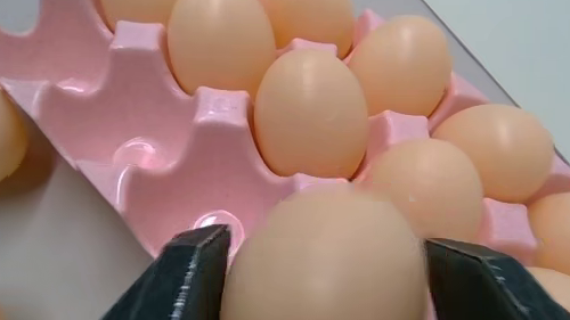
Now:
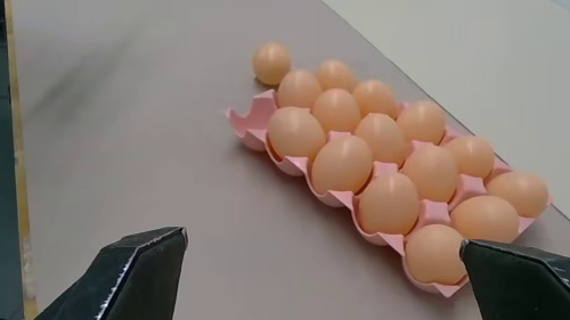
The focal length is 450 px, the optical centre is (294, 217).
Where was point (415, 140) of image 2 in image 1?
[389, 111]
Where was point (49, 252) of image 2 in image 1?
out of view
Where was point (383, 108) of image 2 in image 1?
[325, 29]
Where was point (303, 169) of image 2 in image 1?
[121, 194]
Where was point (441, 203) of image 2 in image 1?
hidden
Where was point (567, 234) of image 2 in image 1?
out of view
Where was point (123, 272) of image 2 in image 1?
on the gripper
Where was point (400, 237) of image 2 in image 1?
out of view
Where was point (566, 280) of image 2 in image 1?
on the gripper
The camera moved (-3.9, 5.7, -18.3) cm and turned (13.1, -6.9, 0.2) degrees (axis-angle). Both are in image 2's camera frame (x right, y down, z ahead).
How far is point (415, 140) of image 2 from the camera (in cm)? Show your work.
Same point in image 1: (389, 111)
Lens distortion: small
Without the rotation = (389, 111) rotated by (-13.1, 6.9, -0.2) degrees = (444, 214)
Parallax in y = 214 − 140 = 74 px
Pixels from centre = 214 − 217 = -3 px
Depth = (focal length × move down − pixels from centre × move ahead) ÷ parallax = (450 × 5.7 − (-3) × (-18.3)) ÷ 74 = (2565 − 54.9) ÷ 74 = 2510.1 ÷ 74 = 33.9 cm
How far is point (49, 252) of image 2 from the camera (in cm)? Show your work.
Same point in image 1: out of view, so can't triangulate
Estimated depth ≈ 28.2 cm
